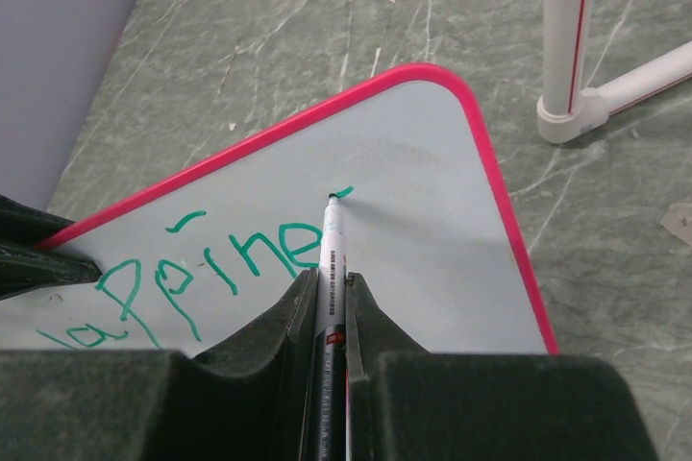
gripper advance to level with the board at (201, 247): 4.5 cm
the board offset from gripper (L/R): Left by 6.8 cm
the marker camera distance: 9.7 cm
